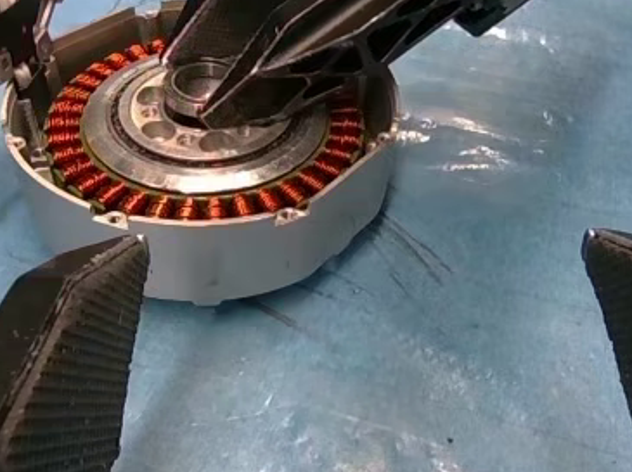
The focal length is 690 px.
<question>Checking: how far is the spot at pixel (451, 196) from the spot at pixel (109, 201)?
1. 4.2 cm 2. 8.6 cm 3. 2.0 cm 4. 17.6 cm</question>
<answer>2.</answer>
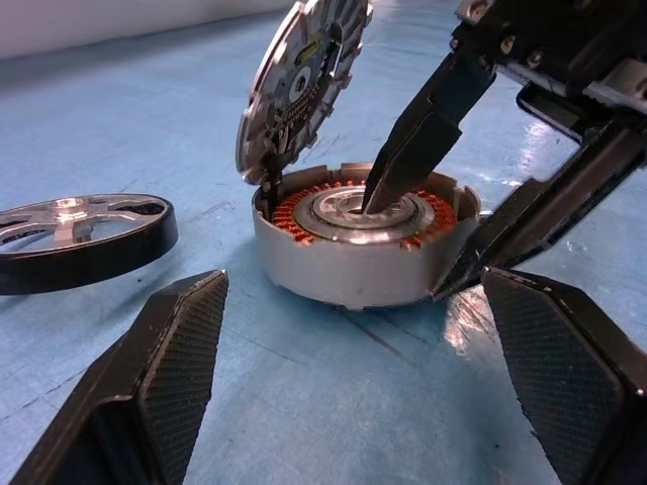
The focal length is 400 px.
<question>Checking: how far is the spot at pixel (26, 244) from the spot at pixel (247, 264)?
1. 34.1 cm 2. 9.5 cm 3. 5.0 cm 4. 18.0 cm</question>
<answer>2.</answer>
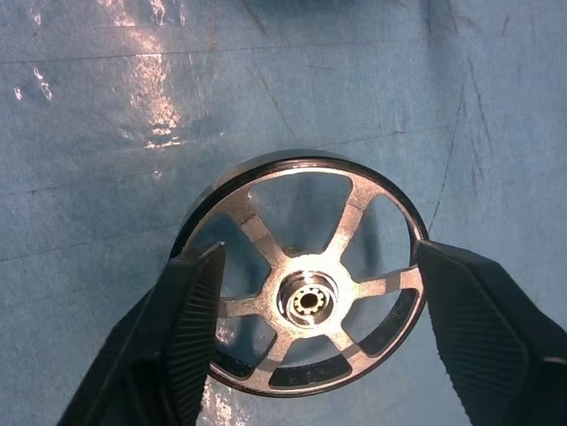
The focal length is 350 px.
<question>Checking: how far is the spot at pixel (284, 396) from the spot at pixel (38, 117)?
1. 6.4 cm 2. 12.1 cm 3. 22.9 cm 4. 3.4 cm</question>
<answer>2.</answer>
